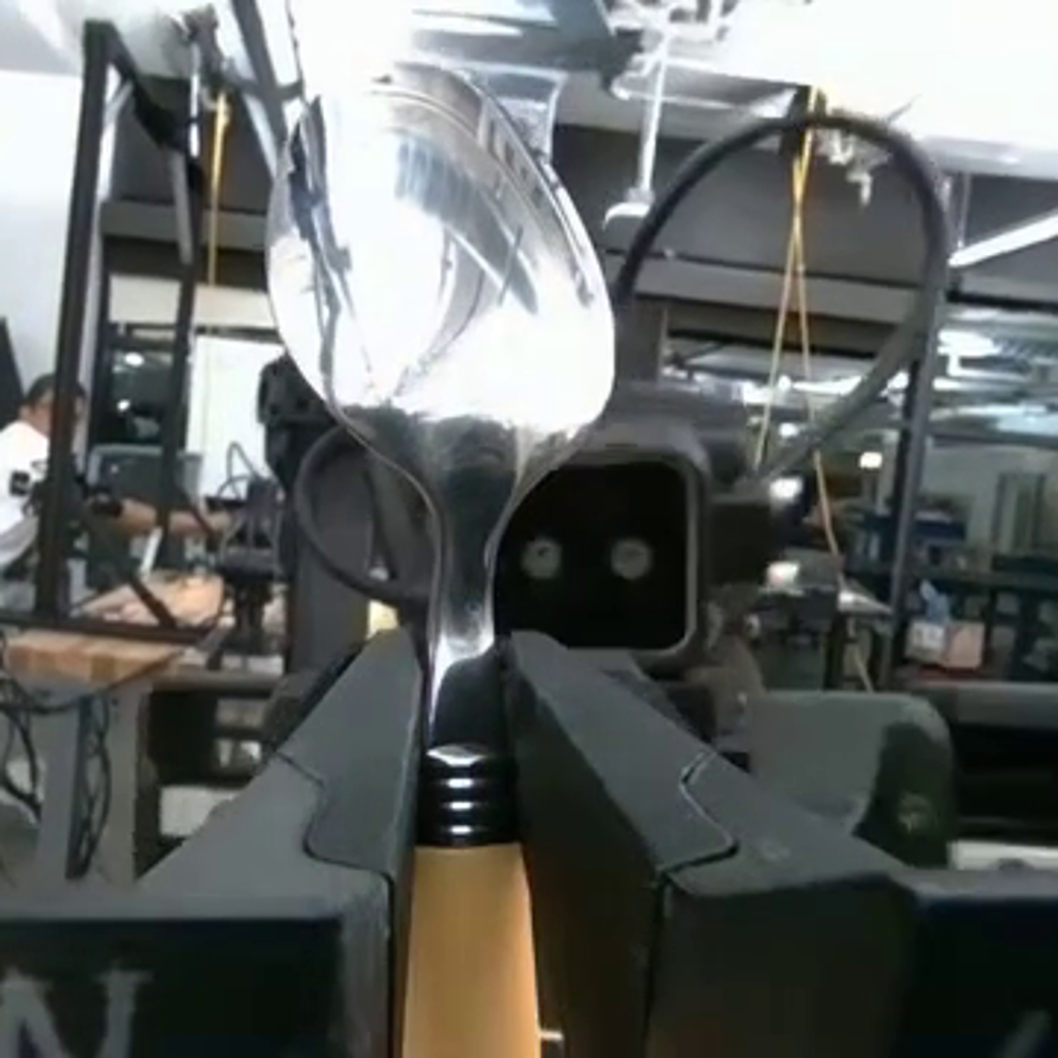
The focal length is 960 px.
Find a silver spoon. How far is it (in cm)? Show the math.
Position in the image: (436, 277)
Opposite edges: (358, 436), (613, 344)
Size in pixels = sqrt((613 - 358)**2 + (436 - 344)**2) = 271 px
True size ~ 3.4 cm
Distance from the camera = focal length * true size / size in pixels = 960 * 3.4 / 271 = 12.0 cm
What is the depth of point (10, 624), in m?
1.622
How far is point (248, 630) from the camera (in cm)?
161.7
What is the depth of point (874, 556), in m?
4.674
